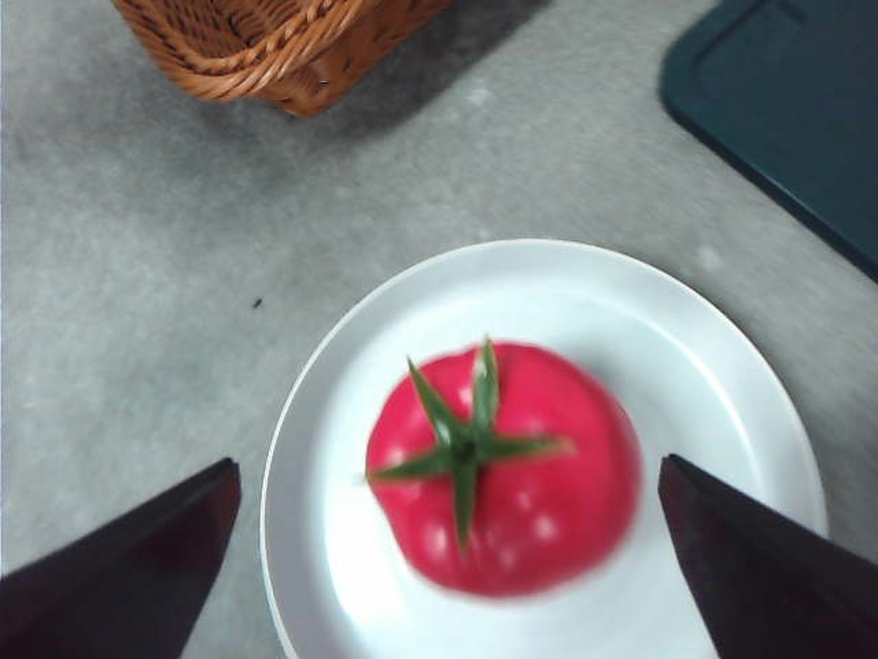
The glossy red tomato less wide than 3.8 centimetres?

No

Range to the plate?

Approx. 21.8 centimetres

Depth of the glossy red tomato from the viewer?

Approx. 16.2 centimetres

